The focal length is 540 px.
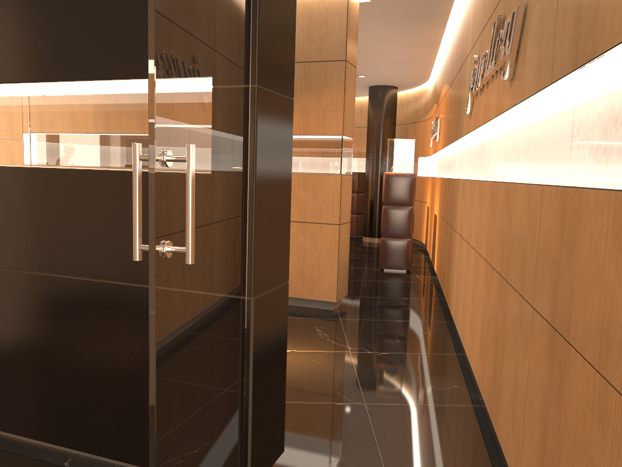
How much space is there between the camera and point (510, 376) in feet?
8.60

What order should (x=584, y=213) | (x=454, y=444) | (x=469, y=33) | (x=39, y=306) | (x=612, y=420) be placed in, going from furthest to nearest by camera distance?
(x=469, y=33)
(x=454, y=444)
(x=39, y=306)
(x=584, y=213)
(x=612, y=420)

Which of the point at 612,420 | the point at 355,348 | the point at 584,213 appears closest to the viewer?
the point at 612,420

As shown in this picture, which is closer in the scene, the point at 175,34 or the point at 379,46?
the point at 175,34

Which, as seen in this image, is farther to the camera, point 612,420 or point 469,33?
point 469,33

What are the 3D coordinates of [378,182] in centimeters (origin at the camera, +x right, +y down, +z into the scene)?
(144, -109, 1144)

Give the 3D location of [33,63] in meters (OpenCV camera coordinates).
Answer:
(-1.31, -0.80, 2.55)

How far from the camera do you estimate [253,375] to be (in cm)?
233

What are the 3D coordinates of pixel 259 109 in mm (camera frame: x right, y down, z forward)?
(-212, -505, 2201)

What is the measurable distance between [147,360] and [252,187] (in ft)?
3.17

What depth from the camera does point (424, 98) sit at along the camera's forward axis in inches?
439

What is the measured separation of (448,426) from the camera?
319 cm

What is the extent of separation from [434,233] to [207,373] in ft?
22.5

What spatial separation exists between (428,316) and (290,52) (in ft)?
12.7

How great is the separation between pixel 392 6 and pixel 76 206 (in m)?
4.62

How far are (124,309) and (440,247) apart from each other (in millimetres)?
5308

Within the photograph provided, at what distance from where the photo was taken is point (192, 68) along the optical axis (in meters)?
1.57

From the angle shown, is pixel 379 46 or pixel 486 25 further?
pixel 379 46

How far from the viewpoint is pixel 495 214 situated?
10.6ft

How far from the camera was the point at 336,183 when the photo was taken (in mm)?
5595

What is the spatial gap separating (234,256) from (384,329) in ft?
10.9

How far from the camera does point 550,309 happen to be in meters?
2.01

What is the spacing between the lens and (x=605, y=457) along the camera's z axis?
4.74ft
